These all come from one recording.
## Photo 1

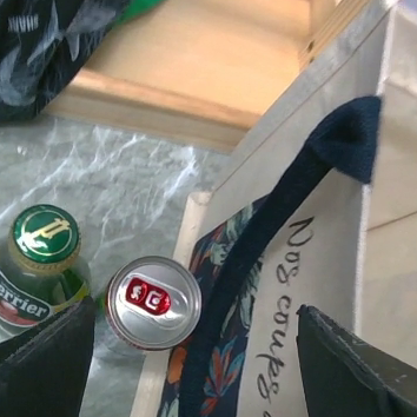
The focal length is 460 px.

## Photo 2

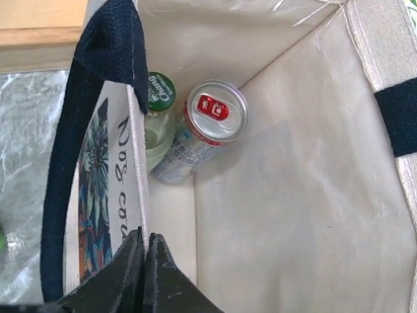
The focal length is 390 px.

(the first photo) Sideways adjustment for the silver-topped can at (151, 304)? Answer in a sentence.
The left/right gap between the gripper fingers and the silver-topped can at (151, 304) measures 2.8 cm to the left.
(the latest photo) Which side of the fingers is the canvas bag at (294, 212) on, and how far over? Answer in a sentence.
The TCP must translate sideways to align with the canvas bag at (294, 212), by 10.0 cm to the right.
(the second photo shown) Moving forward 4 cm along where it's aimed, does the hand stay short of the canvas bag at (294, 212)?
yes
